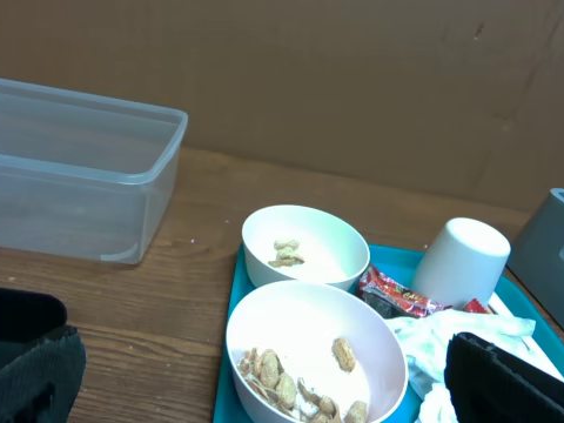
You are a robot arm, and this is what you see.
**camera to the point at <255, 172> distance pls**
57.6 cm

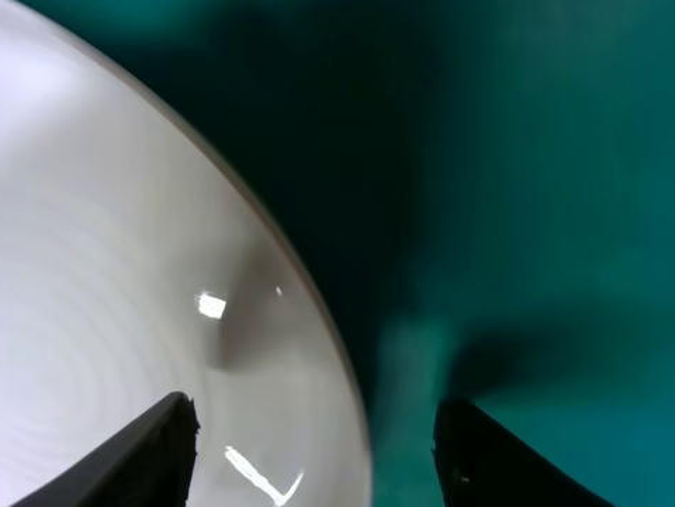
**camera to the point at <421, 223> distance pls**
9.0 cm

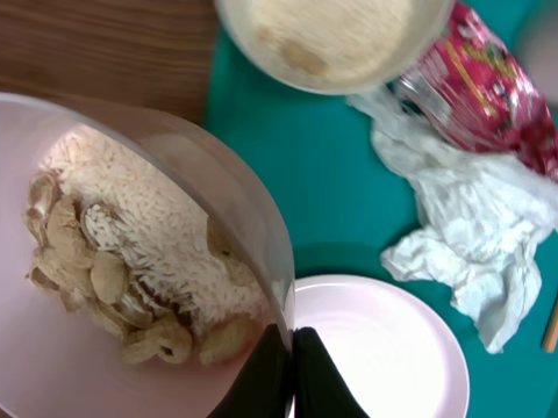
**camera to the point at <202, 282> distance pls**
12.7 cm

